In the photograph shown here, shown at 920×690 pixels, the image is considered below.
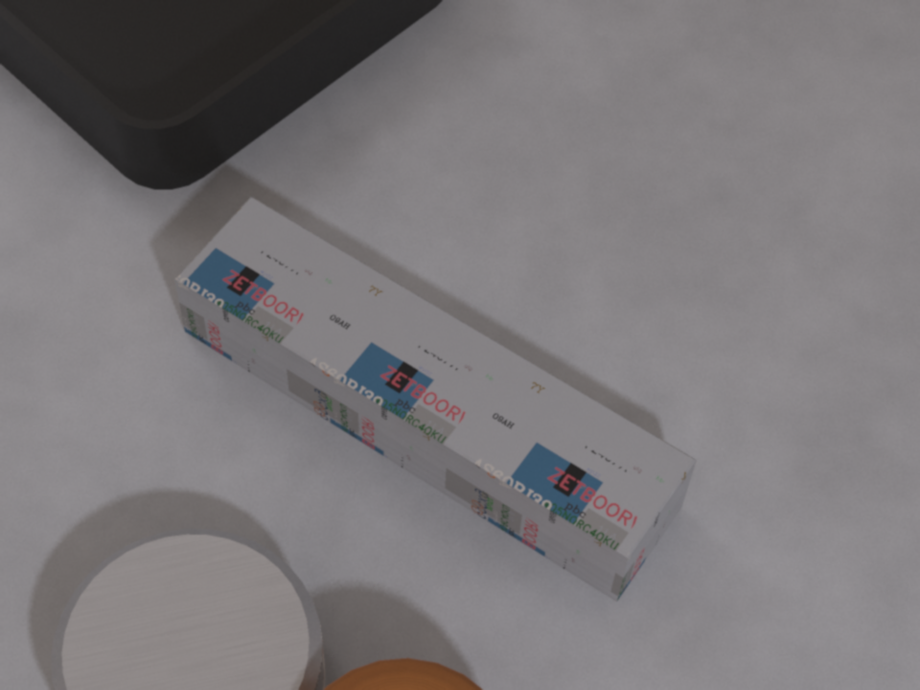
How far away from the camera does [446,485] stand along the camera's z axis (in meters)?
0.623

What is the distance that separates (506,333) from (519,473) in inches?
3.39

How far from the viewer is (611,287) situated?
678mm

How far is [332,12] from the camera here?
69.5cm

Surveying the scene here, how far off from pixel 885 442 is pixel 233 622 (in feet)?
0.804

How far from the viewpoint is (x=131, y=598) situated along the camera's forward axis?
569 mm

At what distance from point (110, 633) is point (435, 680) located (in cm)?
10.8

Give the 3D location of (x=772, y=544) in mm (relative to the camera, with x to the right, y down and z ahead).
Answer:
(109, 70, 624)

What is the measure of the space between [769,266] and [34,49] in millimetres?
292

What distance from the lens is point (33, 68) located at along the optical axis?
699mm

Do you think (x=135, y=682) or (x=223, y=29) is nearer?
(x=135, y=682)

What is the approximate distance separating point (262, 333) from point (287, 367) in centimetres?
1.7

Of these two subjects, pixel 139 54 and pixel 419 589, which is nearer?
pixel 419 589

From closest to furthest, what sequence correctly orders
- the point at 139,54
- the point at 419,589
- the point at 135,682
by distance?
the point at 135,682
the point at 419,589
the point at 139,54

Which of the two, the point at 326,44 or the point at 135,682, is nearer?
the point at 135,682

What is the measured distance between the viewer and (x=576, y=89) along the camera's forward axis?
727 millimetres

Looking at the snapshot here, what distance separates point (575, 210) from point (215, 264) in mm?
147

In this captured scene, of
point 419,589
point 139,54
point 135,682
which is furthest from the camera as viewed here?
point 139,54

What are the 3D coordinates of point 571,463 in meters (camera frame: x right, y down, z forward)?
(0.037, 0.039, 0.597)

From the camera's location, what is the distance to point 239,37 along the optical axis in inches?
28.83

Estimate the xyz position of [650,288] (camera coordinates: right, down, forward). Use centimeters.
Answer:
(7.2, -2.1, 67.8)

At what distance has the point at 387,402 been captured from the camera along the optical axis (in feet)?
1.991

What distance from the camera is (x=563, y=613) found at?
60.9cm
